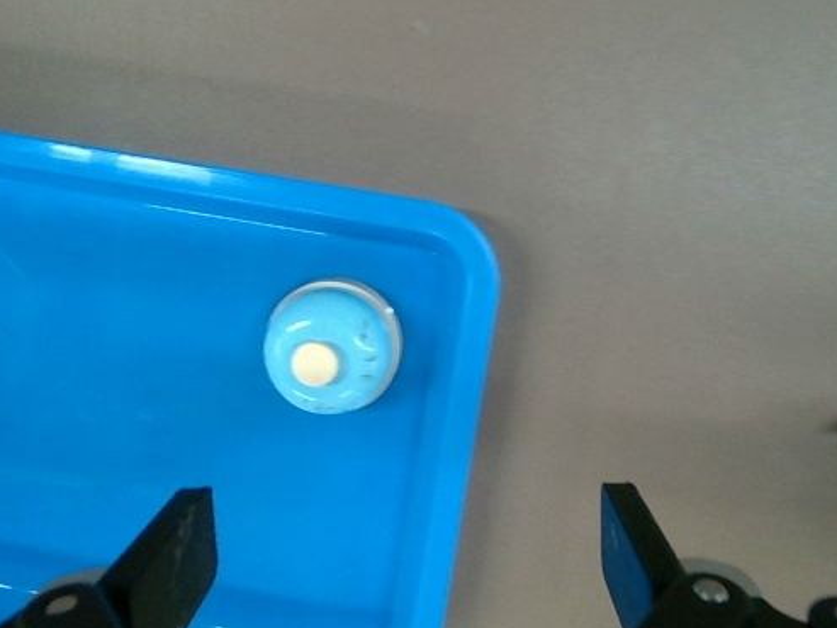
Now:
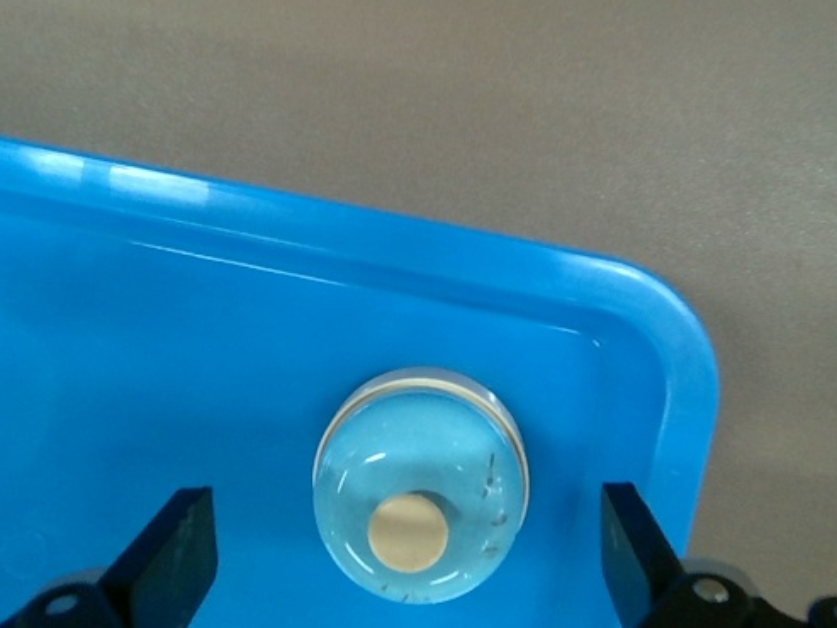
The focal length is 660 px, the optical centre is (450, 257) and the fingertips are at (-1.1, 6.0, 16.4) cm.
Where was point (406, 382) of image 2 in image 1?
[319, 285]
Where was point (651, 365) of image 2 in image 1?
[461, 268]
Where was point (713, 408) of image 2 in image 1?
[496, 292]
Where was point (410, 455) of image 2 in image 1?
[316, 323]
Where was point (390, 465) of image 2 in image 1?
[305, 329]
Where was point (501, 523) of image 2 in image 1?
[372, 360]
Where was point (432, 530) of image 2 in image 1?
[328, 361]
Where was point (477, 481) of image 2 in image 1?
[356, 335]
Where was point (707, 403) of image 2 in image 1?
[492, 289]
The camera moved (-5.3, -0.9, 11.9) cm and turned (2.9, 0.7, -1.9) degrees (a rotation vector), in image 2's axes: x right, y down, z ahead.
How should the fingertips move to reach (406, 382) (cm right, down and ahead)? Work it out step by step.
Match in image 1: (319, 285)
Lens distortion: small
Corrected for the turn = (319, 285) rotated by (-2.9, -0.7, 1.9) degrees = (309, 314)
Shift in x = 309 - 406 = -97 px
Pixels from centre = 309 - 450 = -141 px
Depth = (focal length * move right - pixels from centre * move ahead) / shift = (660 * (-5.3) - (-141) * 11.9) / (-97) = (-3498 - (-1677.9)) / (-97) = -1820.1 / (-97) = 18.8 cm
Right of the camera = (x - centre x) * depth / focal length = (406 - 450) * 18.8 / 660 = -1.3 cm
Down from the camera = (y - centre y) * depth / focal length = (382 - 257) * 18.8 / 660 = 3.6 cm
From the fingertips = (right, down, depth) - fingertips = (-1.3, 3.6, 18.8) - (-1.1, 6.0, 16.4) = (-0.2, -2.4, 2.4) cm
Between the fingers? no
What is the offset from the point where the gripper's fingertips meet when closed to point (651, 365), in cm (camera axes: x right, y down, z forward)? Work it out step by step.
Match in image 1: (461, 268)
Lens distortion: small
Corrected for the turn = (461, 268) rotated by (-2.9, -0.7, 1.9) degrees = (452, 302)
Shift in x = 452 - 651 = -199 px
Pixels from centre = 452 - 450 = 2 px
Depth = (focal length * move right - pixels from centre * move ahead) / shift = (660 * (-5.3) - 2 * 11.9) / (-199) = (-3498 - 23.8) / (-199) = -3521.8 / (-199) = 17.7 cm
Right of the camera = (x - centre x) * depth / focal length = (651 - 450) * 17.7 / 660 = 5.4 cm
Down from the camera = (y - centre y) * depth / focal length = (365 - 257) * 17.7 / 660 = 2.9 cm
From the fingertips = (right, down, depth) - fingertips = (5.4, 2.9, 17.7) - (-1.1, 6.0, 16.4) = (6.5, -3.1, 1.3) cm
Between the fingers? no
